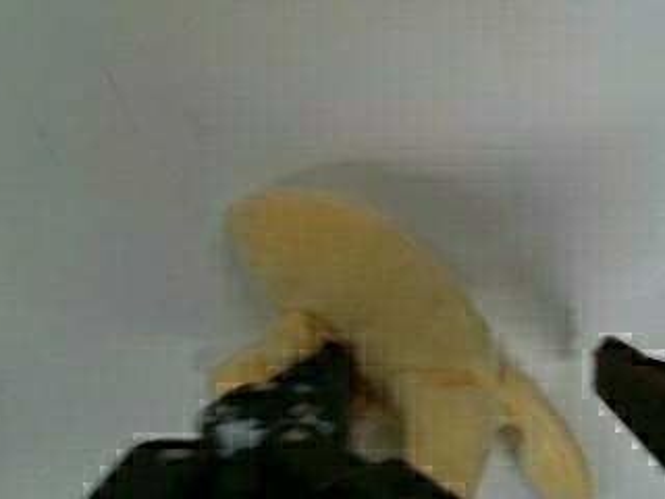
the point at column 555, row 159 distance to camera (inches): 6.5
the point at column 196, row 364 distance from lens (inches): 6.7
the point at column 185, row 394 depth (from camera) (inches): 6.7
the point at column 381, row 238 to the point at column 196, row 364 straight line (inches): 2.4
lens-to-point at column 244, row 377 distance (inches): 6.2
depth at the point at column 489, row 260 (inches): 6.6
distance the point at column 489, row 260 to the point at column 555, row 159 (inches): 1.2
